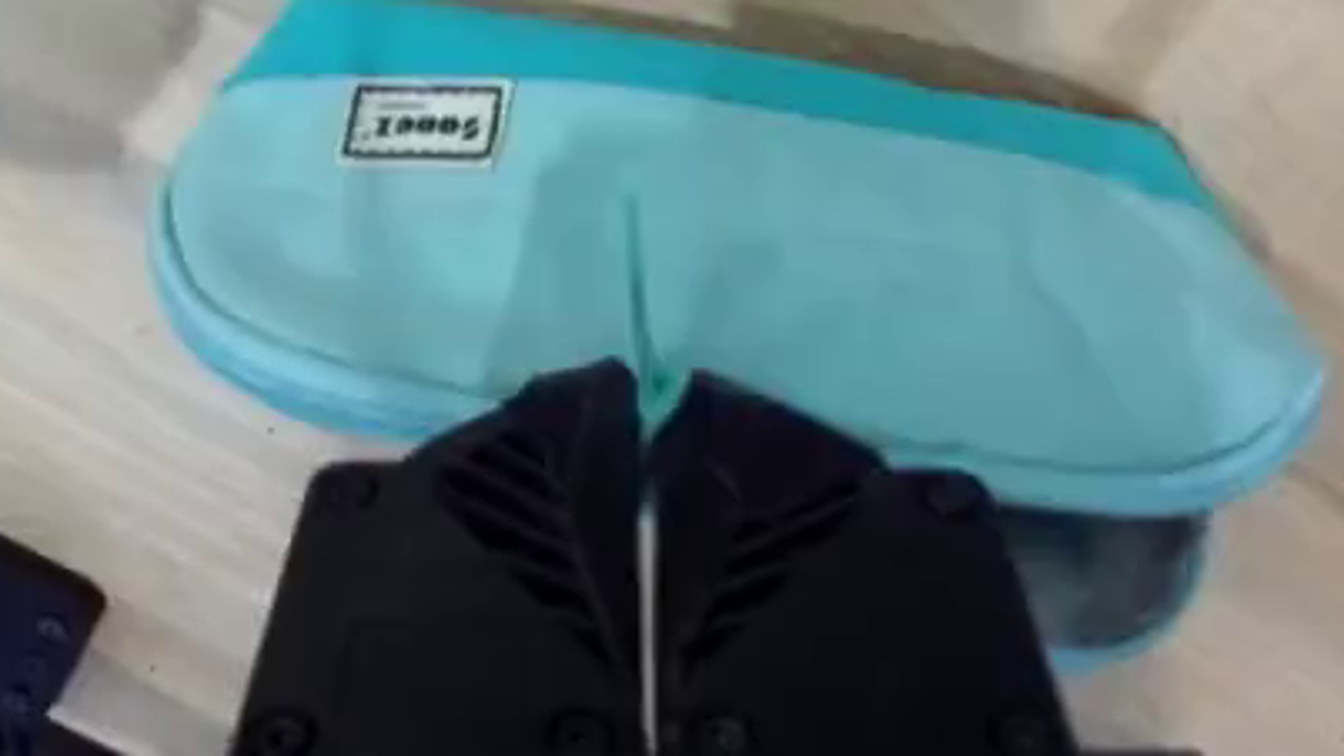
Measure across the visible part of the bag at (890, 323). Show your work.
Real size ≈ 22.4 cm
Endpoints: (202, 112), (1296, 448)
Size in pixels = √((1296 − 202)² + (448 − 112)²) = 1144 px
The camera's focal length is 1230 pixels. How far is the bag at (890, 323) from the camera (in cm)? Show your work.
Distance from the camera = focal length × real size / size in pixels = 1230 × 22.4 / 1144 = 24.1 cm
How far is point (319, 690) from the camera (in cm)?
13.5
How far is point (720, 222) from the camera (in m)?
0.225
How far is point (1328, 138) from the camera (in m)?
0.273
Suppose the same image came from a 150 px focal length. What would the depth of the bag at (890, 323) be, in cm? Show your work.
Distance from the camera = focal length × real size / size in pixels = 150 × 22.4 / 1144 = 2.9 cm
